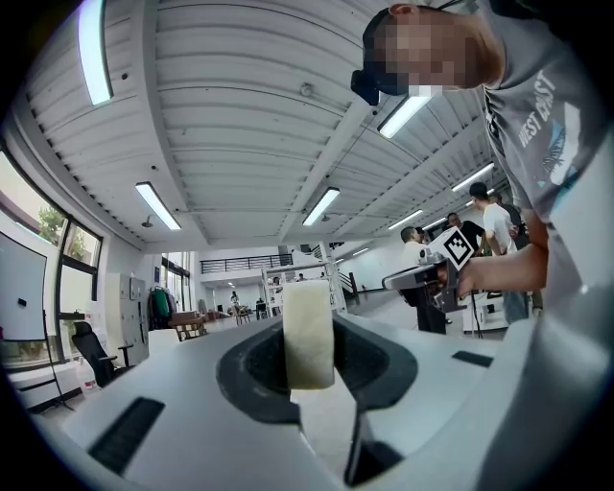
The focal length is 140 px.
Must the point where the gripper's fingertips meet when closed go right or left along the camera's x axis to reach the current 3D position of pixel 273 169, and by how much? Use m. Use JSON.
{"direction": "left", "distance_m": 0.532}

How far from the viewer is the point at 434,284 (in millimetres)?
231

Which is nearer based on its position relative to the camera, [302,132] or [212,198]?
[302,132]

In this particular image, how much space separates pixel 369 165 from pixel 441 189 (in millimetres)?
3066

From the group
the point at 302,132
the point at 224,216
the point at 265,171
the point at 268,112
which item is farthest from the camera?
the point at 224,216

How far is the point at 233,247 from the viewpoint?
3626 millimetres

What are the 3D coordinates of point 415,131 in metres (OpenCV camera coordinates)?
(1.528, -1.642, 1.507)

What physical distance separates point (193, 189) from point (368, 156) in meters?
2.738

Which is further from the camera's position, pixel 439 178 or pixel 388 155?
pixel 439 178

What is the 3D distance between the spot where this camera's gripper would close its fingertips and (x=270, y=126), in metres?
1.825

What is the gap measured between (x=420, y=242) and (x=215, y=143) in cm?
263.8

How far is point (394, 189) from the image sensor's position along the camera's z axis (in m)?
2.850

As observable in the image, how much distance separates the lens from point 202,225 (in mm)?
2721

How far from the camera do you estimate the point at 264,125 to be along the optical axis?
49.24 inches

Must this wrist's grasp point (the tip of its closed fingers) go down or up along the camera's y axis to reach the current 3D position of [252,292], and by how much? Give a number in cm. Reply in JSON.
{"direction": "down", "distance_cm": 199.6}

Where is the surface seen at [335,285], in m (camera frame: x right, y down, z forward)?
(0.728, 1.210, 4.162)

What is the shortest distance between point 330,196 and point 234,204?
171.7cm

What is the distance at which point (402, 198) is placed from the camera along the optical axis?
346.1cm

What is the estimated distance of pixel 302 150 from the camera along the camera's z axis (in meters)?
1.684

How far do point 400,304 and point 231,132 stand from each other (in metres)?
5.514

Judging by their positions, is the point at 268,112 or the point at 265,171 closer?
the point at 268,112

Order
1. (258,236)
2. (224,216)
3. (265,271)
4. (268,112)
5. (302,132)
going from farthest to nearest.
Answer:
(258,236), (265,271), (224,216), (302,132), (268,112)

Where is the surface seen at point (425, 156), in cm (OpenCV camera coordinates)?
(211.3, -162.0, 201.0)

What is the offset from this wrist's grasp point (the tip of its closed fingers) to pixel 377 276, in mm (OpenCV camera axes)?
(2623, 1219, 5239)

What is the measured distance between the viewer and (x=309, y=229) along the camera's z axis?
4188mm

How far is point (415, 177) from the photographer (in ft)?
8.205

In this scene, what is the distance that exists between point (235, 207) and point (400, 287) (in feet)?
9.409
